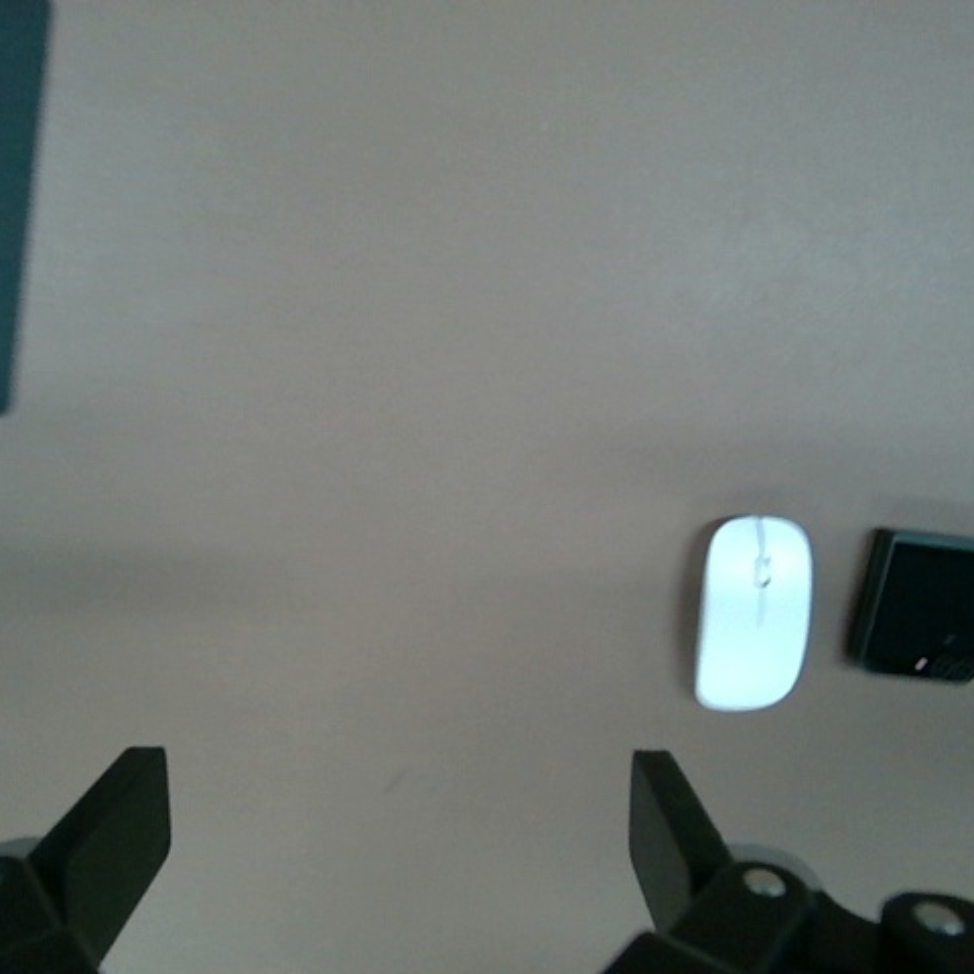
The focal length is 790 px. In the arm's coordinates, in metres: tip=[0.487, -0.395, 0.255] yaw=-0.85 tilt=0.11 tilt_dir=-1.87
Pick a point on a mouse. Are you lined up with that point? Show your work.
Mouse: pixel (755, 607)
Spot straight below the gripper: (401, 525)
Offset right in the picture ≈ 0.187 m
Offset up in the picture ≈ -0.047 m
Picture right, in the arm's axes = (cos(yaw), sin(yaw)) = (cos(-0.85), sin(-0.85)) = (0.660, -0.751)
Picture up, in the arm's axes = (-sin(yaw), cos(yaw)) = (0.751, 0.660)
Move = offset right × picture right + offset up × picture up = 0.187 × (0.660, -0.751) + (-0.047) × (0.751, 0.660) = (0.088, -0.171) m
New position = tip + move = (0.487, -0.395) + (0.088, -0.171) = (0.575, -0.566) m
Length of the move = √(0.088² + (-0.171)²) = 0.192 m
Lined up (within 0.02 m)? 0.192 ≥ 0.02, so no
